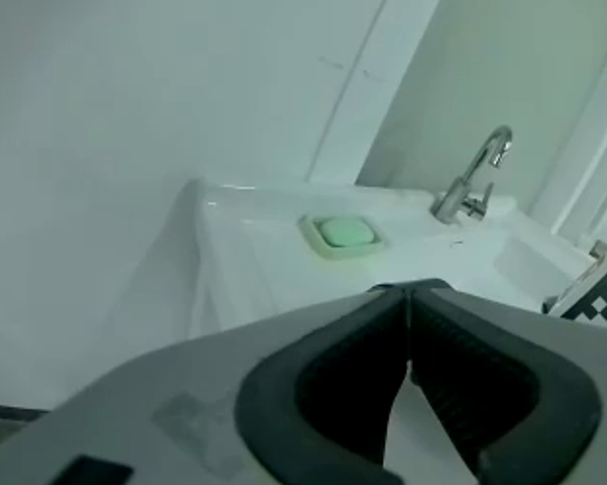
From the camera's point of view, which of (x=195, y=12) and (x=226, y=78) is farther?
(x=226, y=78)

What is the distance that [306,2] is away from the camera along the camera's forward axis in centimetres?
28.3

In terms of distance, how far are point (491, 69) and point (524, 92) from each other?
27.4 centimetres

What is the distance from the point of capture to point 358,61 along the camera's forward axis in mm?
355

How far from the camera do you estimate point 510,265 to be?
0.728 meters

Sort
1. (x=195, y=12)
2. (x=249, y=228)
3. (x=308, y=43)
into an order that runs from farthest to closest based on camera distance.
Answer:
(x=249, y=228)
(x=308, y=43)
(x=195, y=12)

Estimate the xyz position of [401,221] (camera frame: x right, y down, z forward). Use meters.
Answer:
(0.189, -0.036, 0.558)

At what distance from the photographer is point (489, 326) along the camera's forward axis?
76mm

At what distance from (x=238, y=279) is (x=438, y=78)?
0.616 m

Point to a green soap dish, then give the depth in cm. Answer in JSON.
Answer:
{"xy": [347, 228], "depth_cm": 46.1}

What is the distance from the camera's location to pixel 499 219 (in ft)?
2.519

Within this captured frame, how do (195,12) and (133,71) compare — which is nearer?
(195,12)

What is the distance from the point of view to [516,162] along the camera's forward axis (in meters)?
1.002

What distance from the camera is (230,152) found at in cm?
40.0

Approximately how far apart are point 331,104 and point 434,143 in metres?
0.457

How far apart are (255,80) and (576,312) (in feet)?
1.347

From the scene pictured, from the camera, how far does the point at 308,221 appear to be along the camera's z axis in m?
0.456

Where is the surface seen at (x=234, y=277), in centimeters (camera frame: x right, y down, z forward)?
(-7.3, 3.8, 33.3)
